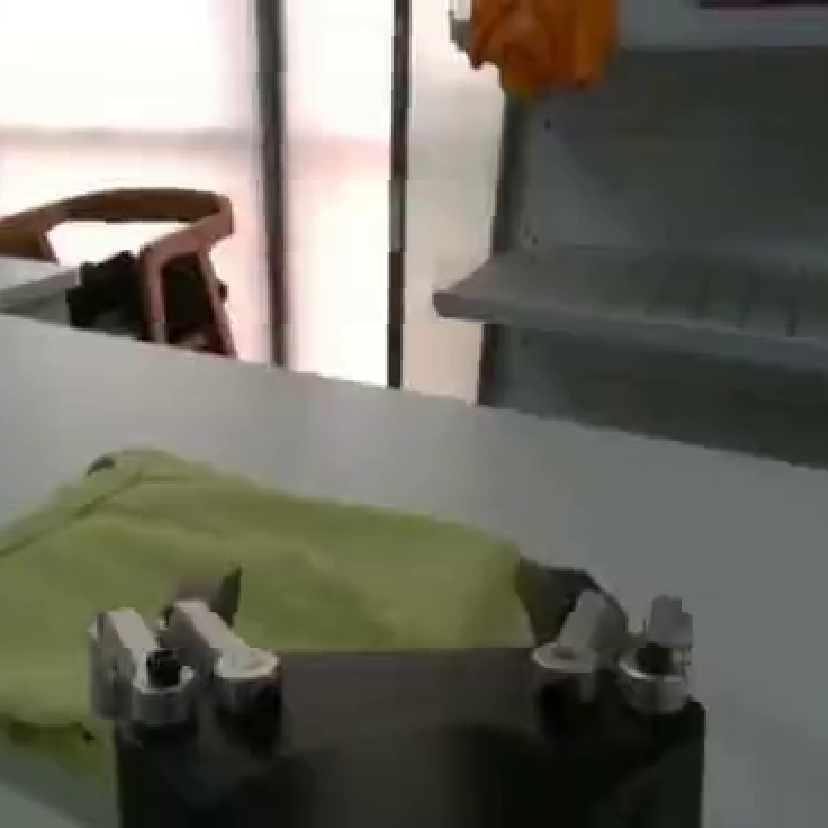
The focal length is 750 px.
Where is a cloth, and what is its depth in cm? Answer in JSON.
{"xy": [545, 39], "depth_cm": 91.5}
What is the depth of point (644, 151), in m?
1.265
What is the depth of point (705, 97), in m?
1.193
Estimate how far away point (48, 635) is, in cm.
31.5
